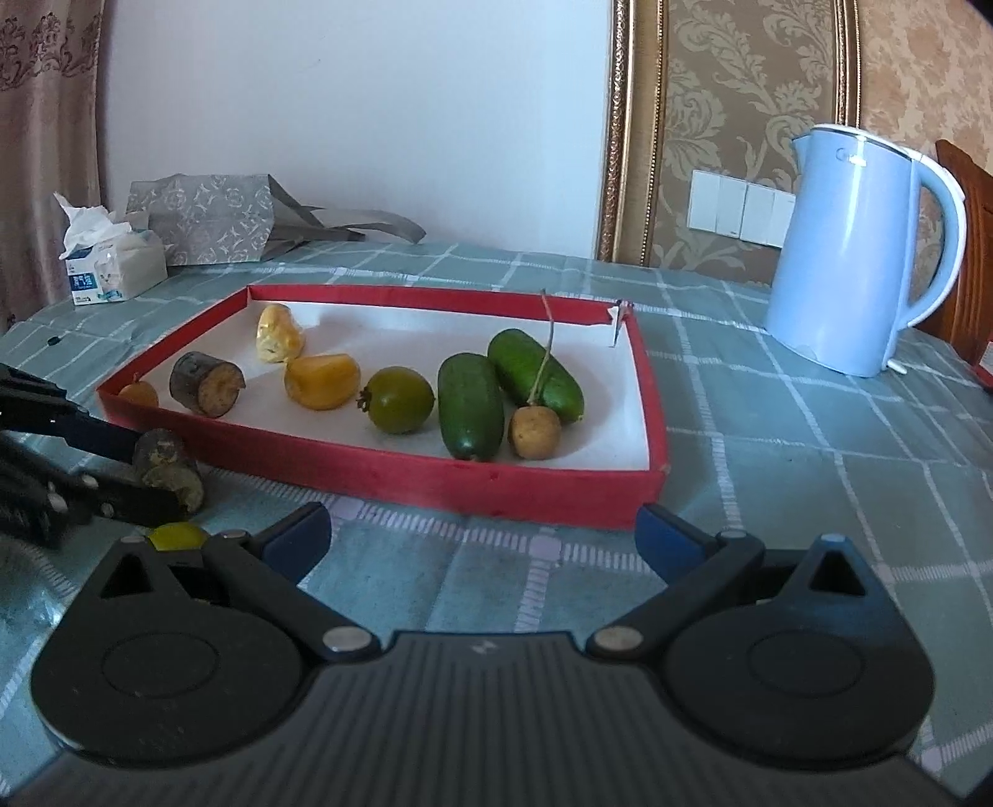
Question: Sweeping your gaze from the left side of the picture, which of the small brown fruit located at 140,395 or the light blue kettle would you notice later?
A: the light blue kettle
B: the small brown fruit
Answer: A

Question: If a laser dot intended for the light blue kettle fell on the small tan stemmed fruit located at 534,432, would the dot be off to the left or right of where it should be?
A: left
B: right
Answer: A

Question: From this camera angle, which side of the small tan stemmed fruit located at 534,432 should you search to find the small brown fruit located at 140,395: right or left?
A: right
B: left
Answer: B

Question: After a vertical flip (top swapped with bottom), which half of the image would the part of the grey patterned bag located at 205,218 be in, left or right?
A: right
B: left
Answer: B

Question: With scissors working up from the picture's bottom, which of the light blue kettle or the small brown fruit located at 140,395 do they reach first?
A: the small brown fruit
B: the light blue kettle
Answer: A

